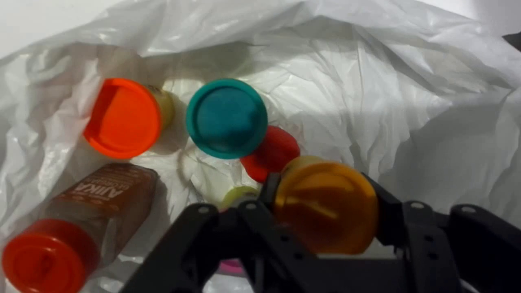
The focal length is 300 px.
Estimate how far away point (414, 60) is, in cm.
18.9
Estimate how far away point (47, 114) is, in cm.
16.5
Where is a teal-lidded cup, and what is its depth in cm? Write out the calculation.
Location: (226, 113)
Opposite edges: (186, 119), (267, 119)
Apparent span = 267 - 186 = 81 px
Real span ~ 5.0 cm
Distance from the camera = focal length * real span / apparent span = 300 * 5.0 / 81 = 18.5 cm
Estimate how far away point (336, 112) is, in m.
0.23
